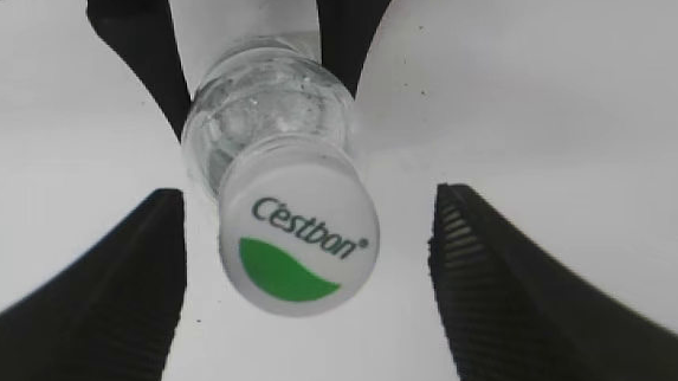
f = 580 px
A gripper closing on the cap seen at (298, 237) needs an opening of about 31 mm.
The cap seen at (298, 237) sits 111 mm from the camera.
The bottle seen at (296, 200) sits 110 mm from the camera.
